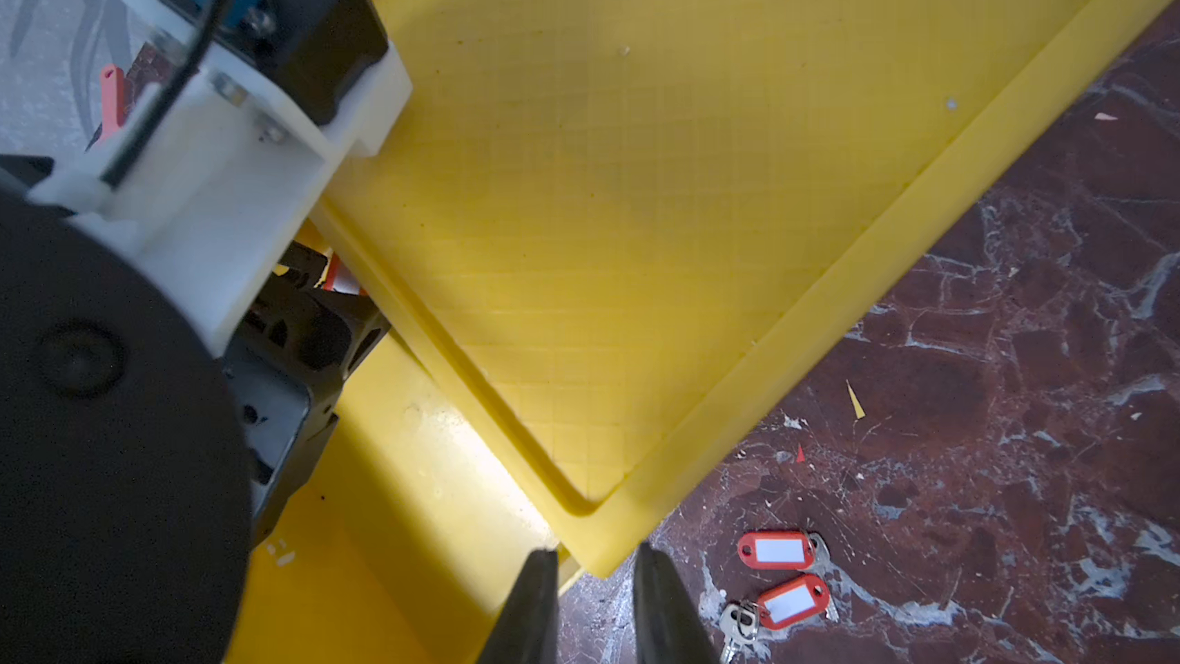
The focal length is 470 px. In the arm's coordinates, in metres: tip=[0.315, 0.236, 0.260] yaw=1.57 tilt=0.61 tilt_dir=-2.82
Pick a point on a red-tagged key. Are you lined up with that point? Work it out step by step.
Red-tagged key: pixel (795, 601)
Going straight down, the gripper lands at: (617, 526)
Error right in the image ~ 0.081 m
Error up in the image ~ -0.109 m
Image right, in the arm's axes = (cos(yaw), sin(yaw)) = (cos(1.57), sin(1.57)) = (0.001, 1.000)
Image up, in the arm's axes = (-sin(yaw), cos(yaw)) = (-1.000, 0.001)
Move = error right * image right + error up * image up = 0.081 * (0.001, 1.000) + (-0.109) * (-1.000, 0.001) = (0.109, 0.081) m
New position = tip + move = (0.315, 0.236) + (0.109, 0.081) = (0.424, 0.317) m
Length of the move = sqrt(0.109**2 + 0.081**2) = 0.136 m
Lined up (within 0.02 m)? 0.136 >= 0.02, so no
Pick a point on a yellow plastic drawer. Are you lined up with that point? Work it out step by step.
Yellow plastic drawer: pixel (730, 83)
Going straight down, the gripper lands at: (617, 526)
Error right in the image ~ 0.030 m
Error up in the image ~ 0.110 m
Image right, in the arm's axes = (cos(yaw), sin(yaw)) = (cos(1.57), sin(1.57)) = (0.001, 1.000)
Image up, in the arm's axes = (-sin(yaw), cos(yaw)) = (-1.000, 0.001)
Move = error right * image right + error up * image up = 0.030 * (0.001, 1.000) + 0.110 * (-1.000, 0.001) = (-0.110, 0.030) m
New position = tip + move = (0.315, 0.236) + (-0.110, 0.030) = (0.205, 0.266) m
Length of the move = sqrt((-0.110)**2 + 0.030**2) = 0.114 m
Lined up (within 0.02 m)? 0.114 >= 0.02, so no
